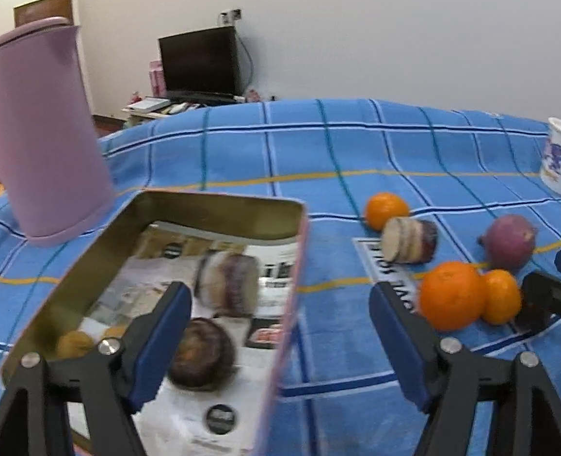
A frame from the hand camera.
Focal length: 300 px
Depth reading at point [328, 136], in mm? Number only.
359
So which is further, point [438, 47] or the tall pink jug seen at [40, 130]?
point [438, 47]
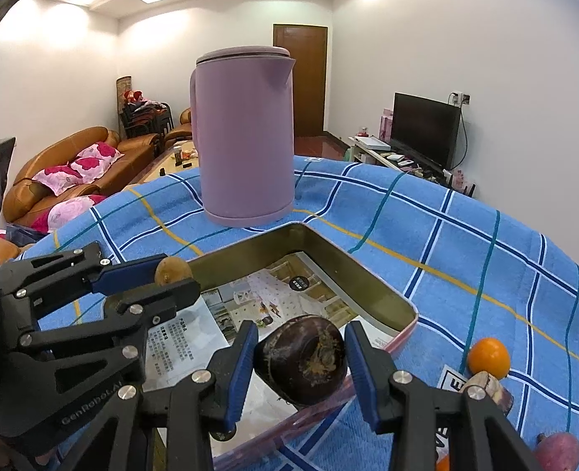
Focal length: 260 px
Depth reading at the blue checked cloth seen at [442, 241], in mm? Number only.
268
So which is further, the dark purple fruit seen at [300, 365] or point [123, 272]?
point [123, 272]
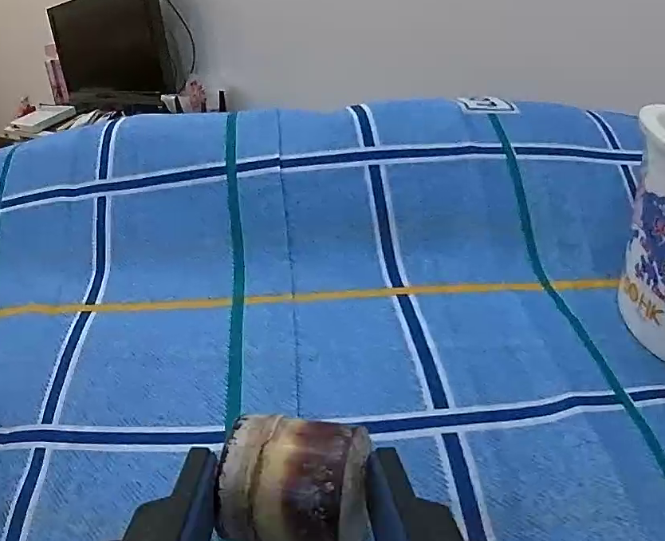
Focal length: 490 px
Depth reading at point [602, 266], in mm? Number only.
239
So which is further, point [627, 208] or point [397, 407]?
point [627, 208]
